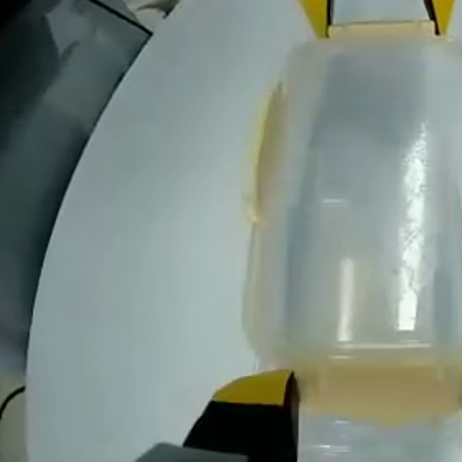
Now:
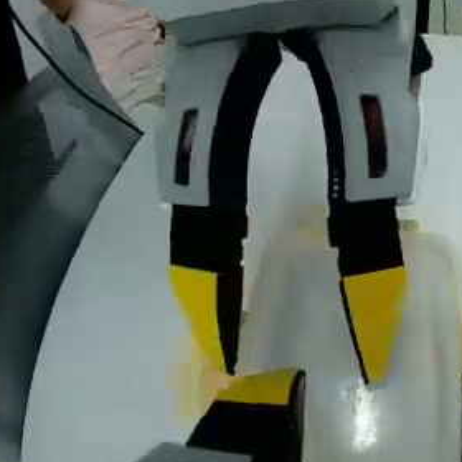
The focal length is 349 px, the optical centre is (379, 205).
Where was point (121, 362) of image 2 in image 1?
[129, 252]
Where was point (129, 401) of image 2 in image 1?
[136, 290]
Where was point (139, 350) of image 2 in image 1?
[147, 239]
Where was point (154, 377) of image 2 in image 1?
[161, 263]
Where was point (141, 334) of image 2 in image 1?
[149, 223]
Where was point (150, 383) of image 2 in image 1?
[157, 270]
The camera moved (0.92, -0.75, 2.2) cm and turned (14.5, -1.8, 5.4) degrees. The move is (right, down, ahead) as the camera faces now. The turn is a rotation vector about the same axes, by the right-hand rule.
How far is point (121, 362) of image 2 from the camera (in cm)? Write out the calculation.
In image 1: (129, 252)
Lens distortion: too large to triangulate
Depth ≈ 19.1 cm
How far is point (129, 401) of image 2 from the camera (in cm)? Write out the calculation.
In image 1: (136, 290)
Lens distortion: too large to triangulate
Depth ≈ 17.2 cm
